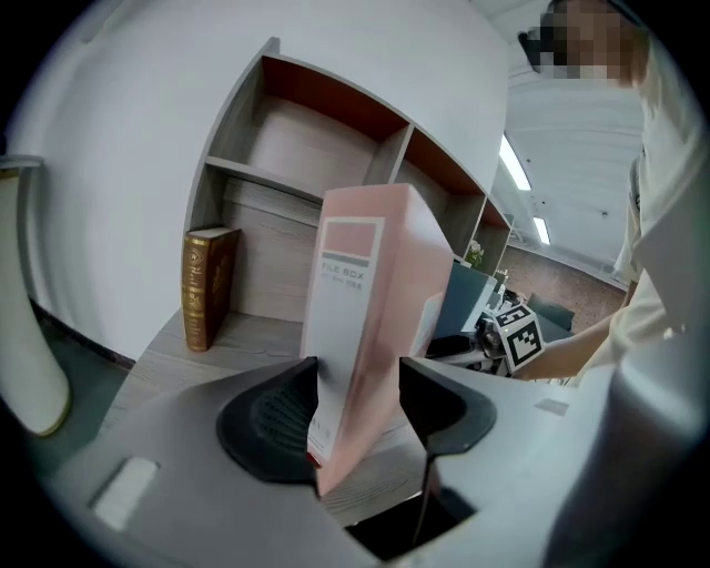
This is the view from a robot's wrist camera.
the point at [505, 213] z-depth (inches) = 121.3
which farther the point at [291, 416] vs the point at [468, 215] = point at [468, 215]
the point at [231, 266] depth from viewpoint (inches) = 12.9
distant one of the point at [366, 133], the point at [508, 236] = point at [508, 236]
